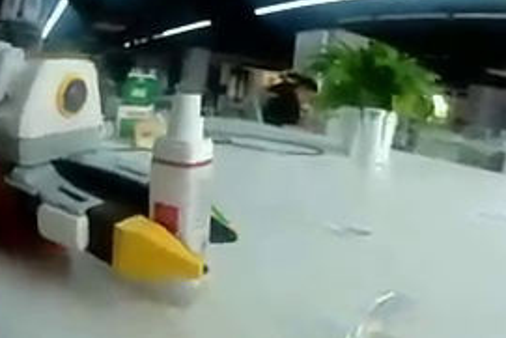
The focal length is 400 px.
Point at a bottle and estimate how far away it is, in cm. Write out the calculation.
Position in the image: (183, 154)
Edges: (178, 237), (183, 93)
Apparent size = sqrt((183 - 178)^2 + (237 - 93)^2) = 144 px
Actual size ≈ 7.5 cm
Depth = focal length * actual size / apparent size = 400 * 7.5 / 144 = 20.8 cm
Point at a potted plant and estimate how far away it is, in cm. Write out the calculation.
Position in the image: (370, 79)
Edges: (331, 47), (399, 117)
Apparent size = sqrt((399 - 331)^2 + (117 - 47)^2) = 98 px
Actual size ≈ 24.9 cm
Depth = focal length * actual size / apparent size = 400 * 24.9 / 98 = 101.6 cm
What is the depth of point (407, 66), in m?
0.949
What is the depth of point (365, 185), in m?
0.657
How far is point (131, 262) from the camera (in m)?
0.187
